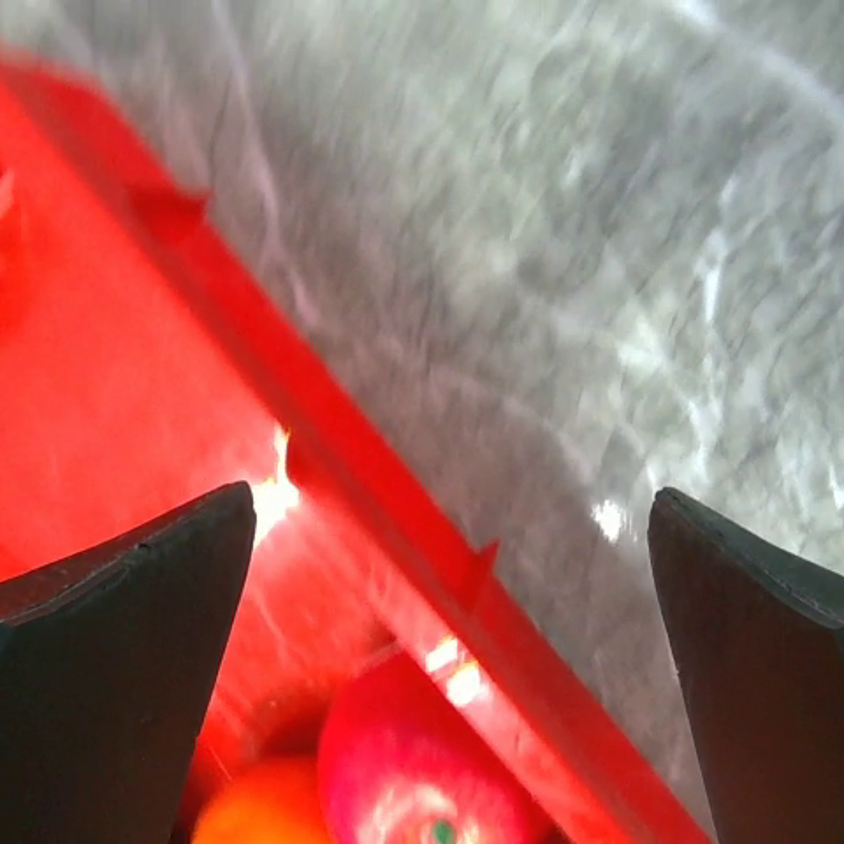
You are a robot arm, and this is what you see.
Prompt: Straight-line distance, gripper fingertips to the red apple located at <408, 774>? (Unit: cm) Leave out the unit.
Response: 9.0

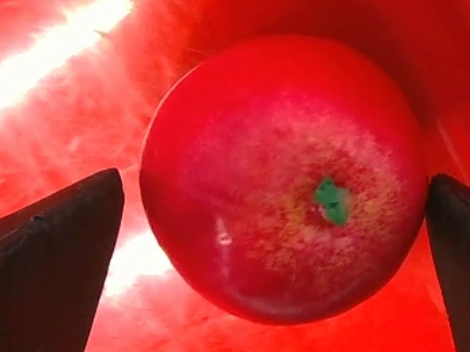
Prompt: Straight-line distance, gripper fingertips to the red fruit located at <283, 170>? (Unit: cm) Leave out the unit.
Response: 3.0

